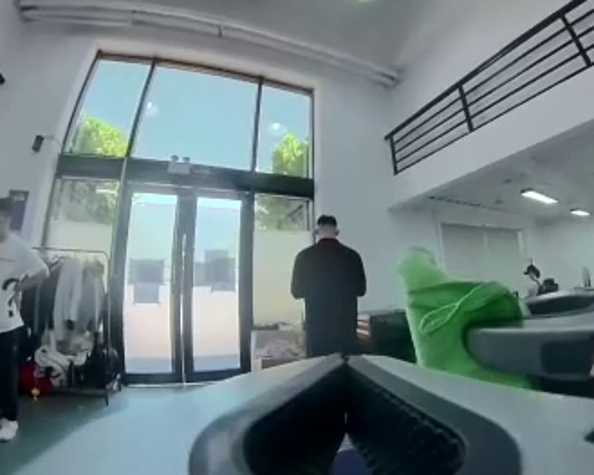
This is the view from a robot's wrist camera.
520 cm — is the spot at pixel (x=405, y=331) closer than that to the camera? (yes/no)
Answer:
Yes
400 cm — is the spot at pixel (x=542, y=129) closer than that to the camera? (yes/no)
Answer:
Yes
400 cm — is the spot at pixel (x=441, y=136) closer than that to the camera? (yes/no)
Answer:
Yes
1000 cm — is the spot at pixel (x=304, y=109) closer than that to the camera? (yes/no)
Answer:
Yes
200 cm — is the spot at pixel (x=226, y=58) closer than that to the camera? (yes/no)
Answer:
No
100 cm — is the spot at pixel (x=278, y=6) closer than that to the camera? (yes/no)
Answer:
No
